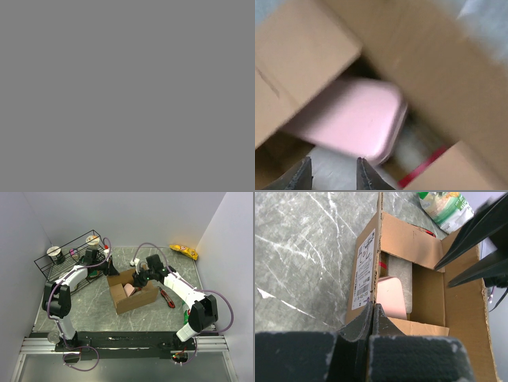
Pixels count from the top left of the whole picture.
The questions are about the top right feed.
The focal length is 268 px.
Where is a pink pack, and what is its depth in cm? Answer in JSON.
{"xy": [351, 123], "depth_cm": 24.3}
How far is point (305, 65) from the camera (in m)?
0.226
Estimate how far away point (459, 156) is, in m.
0.208
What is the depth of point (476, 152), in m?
0.203
